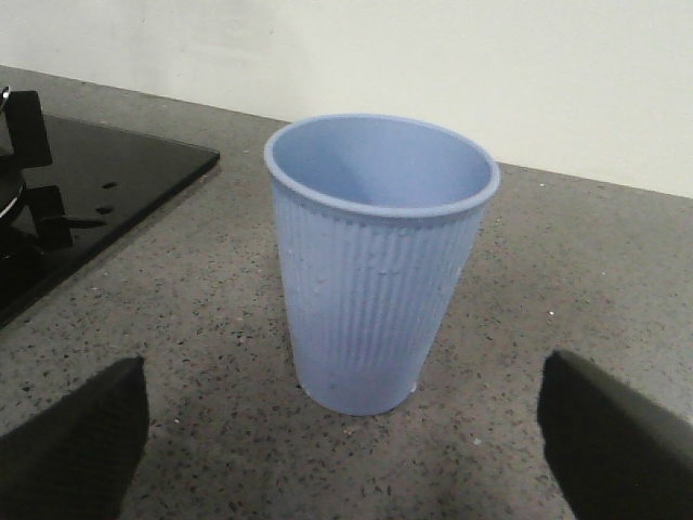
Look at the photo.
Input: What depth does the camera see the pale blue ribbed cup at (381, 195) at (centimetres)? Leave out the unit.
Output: 22
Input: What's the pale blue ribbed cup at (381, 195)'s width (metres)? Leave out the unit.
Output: 0.07
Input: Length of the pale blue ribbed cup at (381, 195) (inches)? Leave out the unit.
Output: 5
